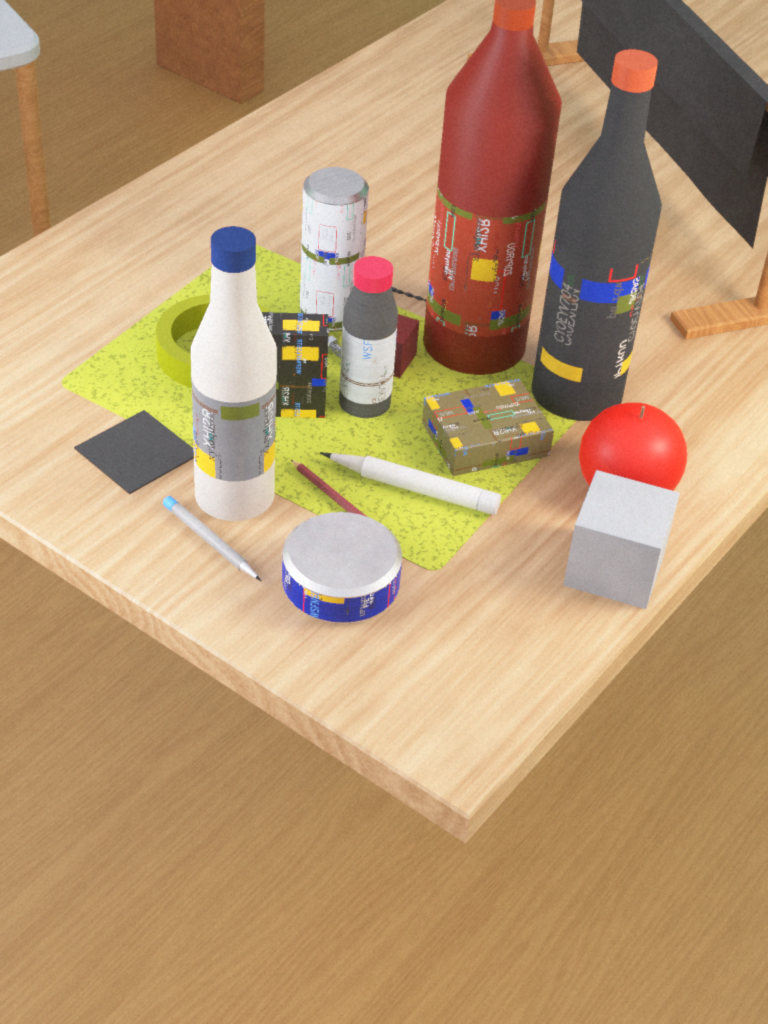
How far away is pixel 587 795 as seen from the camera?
1.985 m

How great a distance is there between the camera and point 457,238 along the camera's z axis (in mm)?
1289

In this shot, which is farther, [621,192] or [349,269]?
[349,269]

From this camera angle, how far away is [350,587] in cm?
113.8

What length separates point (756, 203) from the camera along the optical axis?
4.743ft

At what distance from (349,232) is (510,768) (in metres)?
0.483

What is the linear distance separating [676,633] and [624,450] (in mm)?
1016

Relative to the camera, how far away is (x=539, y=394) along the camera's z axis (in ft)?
4.406

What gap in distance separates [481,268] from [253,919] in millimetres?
869

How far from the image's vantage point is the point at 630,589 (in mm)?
1180

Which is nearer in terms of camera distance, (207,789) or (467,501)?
(467,501)

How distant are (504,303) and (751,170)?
11.22 inches

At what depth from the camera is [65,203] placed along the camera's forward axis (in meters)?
2.838

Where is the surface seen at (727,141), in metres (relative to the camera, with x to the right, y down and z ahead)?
(0.298, -0.321, 1.426)

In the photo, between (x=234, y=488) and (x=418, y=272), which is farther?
(x=418, y=272)

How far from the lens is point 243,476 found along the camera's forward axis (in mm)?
1199

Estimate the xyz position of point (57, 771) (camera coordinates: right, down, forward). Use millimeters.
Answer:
(-390, 310, 1965)
